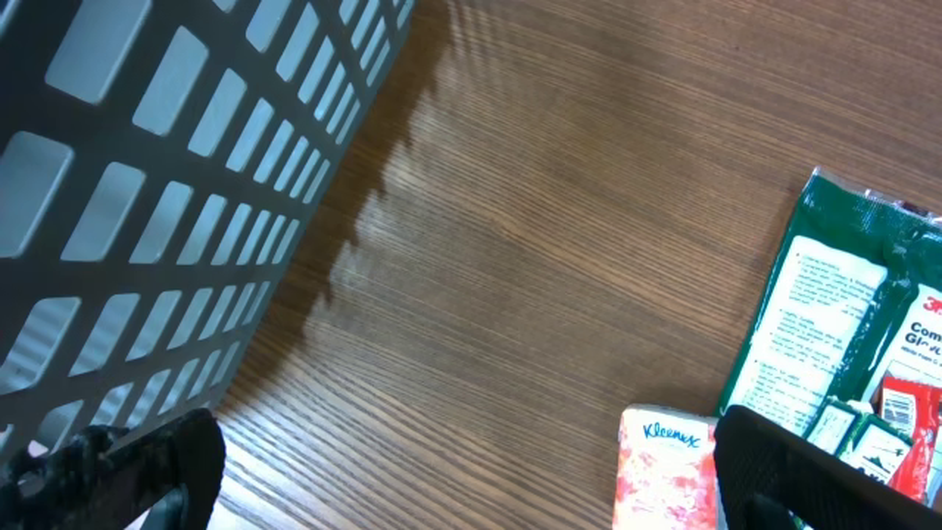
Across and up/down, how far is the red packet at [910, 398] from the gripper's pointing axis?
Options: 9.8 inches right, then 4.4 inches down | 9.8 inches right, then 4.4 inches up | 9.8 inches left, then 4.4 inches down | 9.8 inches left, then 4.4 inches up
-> 9.8 inches right, then 4.4 inches down
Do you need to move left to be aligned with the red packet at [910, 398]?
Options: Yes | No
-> No
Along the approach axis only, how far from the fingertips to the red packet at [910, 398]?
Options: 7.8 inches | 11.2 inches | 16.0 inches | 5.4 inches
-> 5.4 inches
